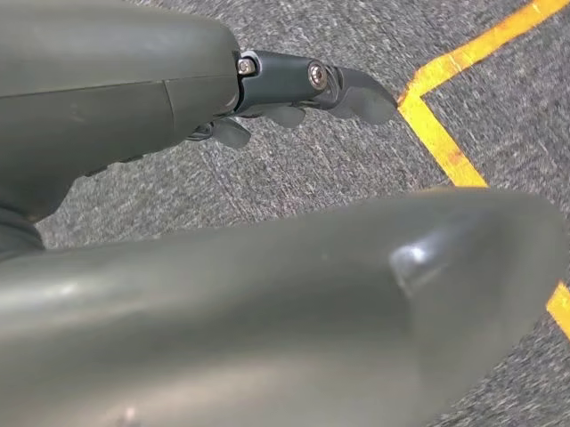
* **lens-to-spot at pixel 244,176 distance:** 489 mm
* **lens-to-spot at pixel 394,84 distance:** 433 mm
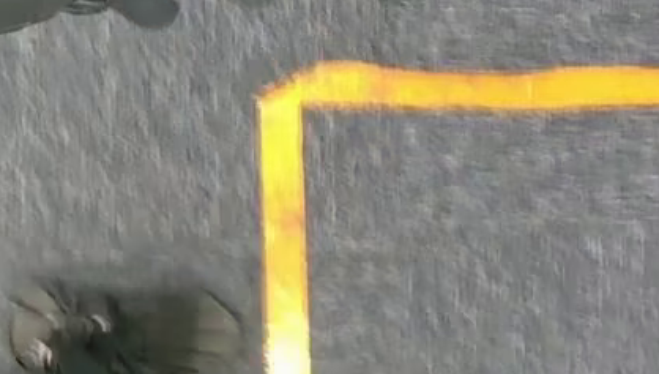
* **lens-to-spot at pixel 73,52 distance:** 468 mm
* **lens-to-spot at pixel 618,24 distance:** 483 mm
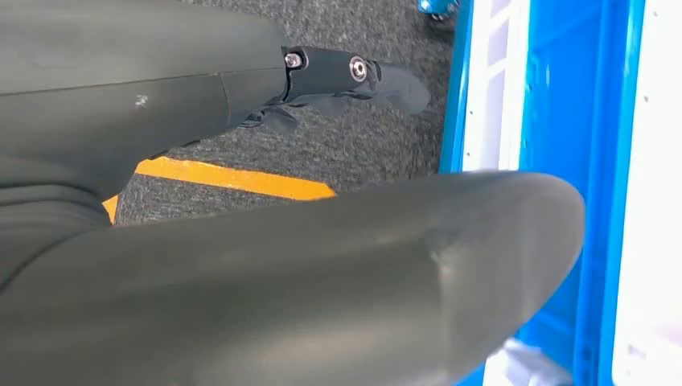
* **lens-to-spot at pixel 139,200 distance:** 492 mm
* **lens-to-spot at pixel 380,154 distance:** 507 mm
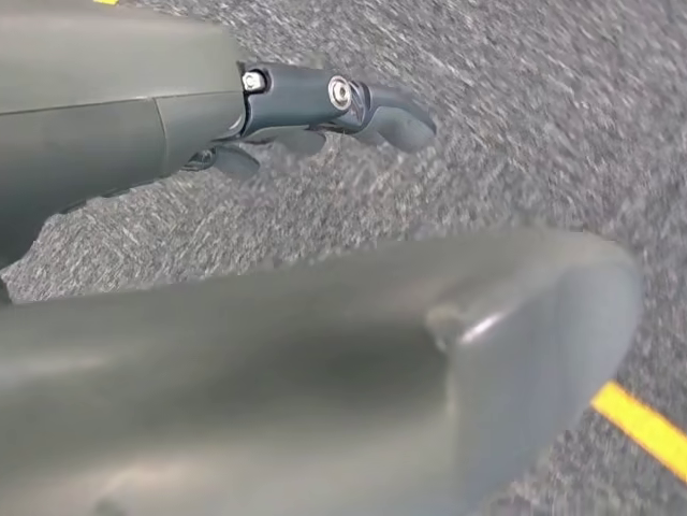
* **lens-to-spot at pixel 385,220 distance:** 457 mm
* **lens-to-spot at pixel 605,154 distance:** 414 mm
